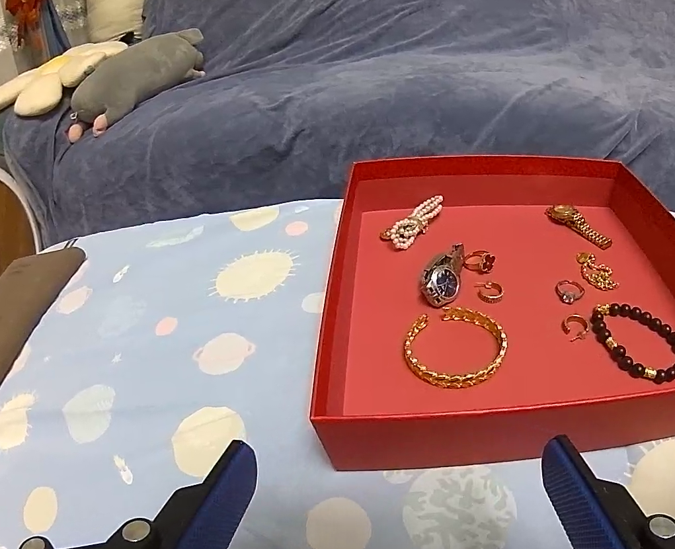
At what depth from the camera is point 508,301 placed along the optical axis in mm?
249

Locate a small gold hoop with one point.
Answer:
(490, 290)

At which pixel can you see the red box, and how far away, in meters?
(538, 431), 0.147 meters

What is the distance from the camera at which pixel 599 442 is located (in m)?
0.153

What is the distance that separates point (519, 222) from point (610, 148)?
537mm

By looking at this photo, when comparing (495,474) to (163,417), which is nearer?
(495,474)

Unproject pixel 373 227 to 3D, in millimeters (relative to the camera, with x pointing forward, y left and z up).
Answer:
(338, -29, 39)

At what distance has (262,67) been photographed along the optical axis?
102.5 cm

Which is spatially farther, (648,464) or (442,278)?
(442,278)

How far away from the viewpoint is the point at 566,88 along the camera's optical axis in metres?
0.668

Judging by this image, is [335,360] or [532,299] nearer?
[335,360]

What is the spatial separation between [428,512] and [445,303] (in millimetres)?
135

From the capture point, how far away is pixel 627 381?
0.183 m

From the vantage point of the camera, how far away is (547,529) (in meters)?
0.137

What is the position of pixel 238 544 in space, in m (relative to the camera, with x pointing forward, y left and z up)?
(0.156, 0.051, -0.121)

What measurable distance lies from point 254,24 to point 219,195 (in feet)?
2.241

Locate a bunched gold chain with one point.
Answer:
[596,274]

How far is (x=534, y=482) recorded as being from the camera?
6.12 inches

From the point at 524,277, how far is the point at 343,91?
0.618 m

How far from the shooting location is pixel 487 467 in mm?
166
